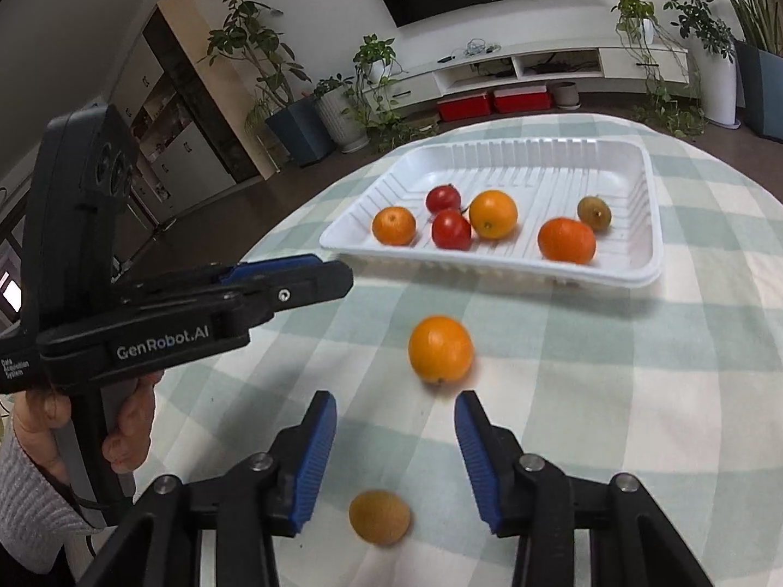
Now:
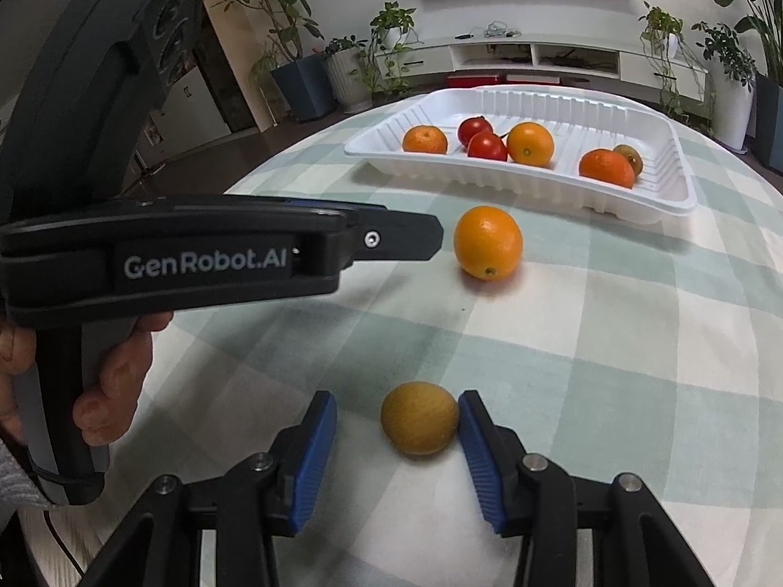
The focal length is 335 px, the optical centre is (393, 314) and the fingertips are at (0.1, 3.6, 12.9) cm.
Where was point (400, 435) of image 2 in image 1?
[362, 532]
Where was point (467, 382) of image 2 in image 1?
[422, 483]
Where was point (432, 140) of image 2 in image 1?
[398, 223]
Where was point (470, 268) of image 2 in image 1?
[424, 377]
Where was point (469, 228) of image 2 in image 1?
[421, 339]
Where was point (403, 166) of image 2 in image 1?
[374, 254]
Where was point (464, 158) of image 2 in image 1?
[426, 248]
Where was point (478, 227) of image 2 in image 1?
[428, 339]
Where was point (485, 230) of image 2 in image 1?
[433, 343]
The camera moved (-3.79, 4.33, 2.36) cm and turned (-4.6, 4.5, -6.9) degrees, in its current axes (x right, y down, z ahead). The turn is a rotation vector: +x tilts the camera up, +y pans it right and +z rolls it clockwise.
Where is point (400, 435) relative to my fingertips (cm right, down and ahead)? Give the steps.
Match in image 1: (362, 532)
Lens distortion: too large to triangulate
Depth ~ 10.7 cm
Right of the camera ~ 0.2 cm
Down from the camera ~ 4.1 cm
From the fingertips = (right, down, depth) - fingertips = (0.2, 4.1, 10.7) - (0.1, 3.6, 12.9) = (0.1, 0.5, -2.2) cm
Between the fingers? yes
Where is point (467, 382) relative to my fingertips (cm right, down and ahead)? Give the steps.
Match in image 1: (422, 483)
Lens distortion: large, but it mostly cancels out here
Without the rotation = (422, 483) rotated by (4.6, -4.5, 6.9) degrees = (377, 451)
Disparity in x = 377 - 467 = -90 px
Pixels from centre = 377 - 393 = -16 px
Depth = (focal length * move right - pixels from centre * move ahead) / disparity = (335 * (-3.79) - (-16) * 2.36) / (-90) = (-1269.65 - (-37.76)) / (-90) = -1231.89 / (-90) = 13.7 cm
Right of the camera = (x - centre x) * depth / focal length = (467 - 393) * 13.7 / 335 = 3.0 cm
Down from the camera = (y - centre y) * depth / focal length = (382 - 314) * 13.7 / 335 = 2.8 cm
From the fingertips = (right, down, depth) - fingertips = (3.0, 2.8, 13.7) - (0.1, 3.6, 12.9) = (2.9, -0.8, 0.8) cm
Between the fingers? maybe
